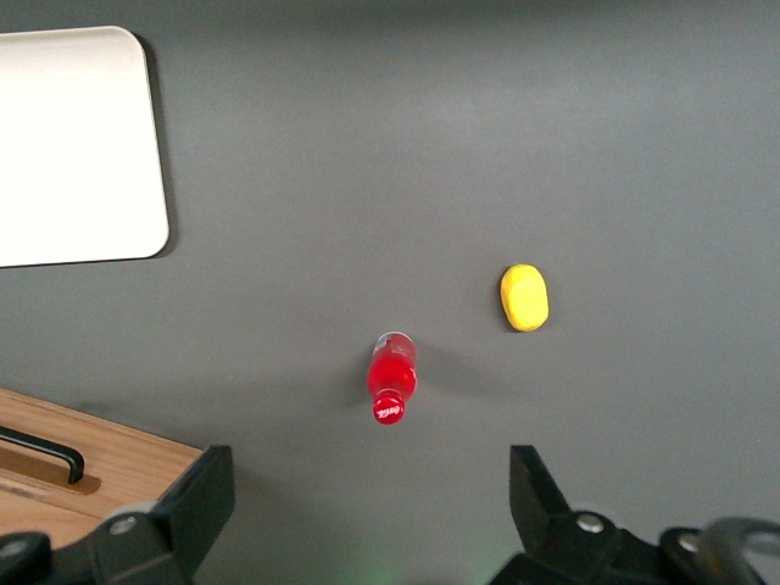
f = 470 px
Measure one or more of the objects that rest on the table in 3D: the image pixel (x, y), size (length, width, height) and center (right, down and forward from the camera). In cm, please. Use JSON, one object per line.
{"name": "red bottle", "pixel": [391, 380], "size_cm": [4.8, 4.6, 18.3], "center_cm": [0.3, 8.1, 50.9]}
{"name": "yellow oval object", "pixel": [524, 300], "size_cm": [7.6, 5.1, 3.9], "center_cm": [15.9, 0.6, 56.6]}

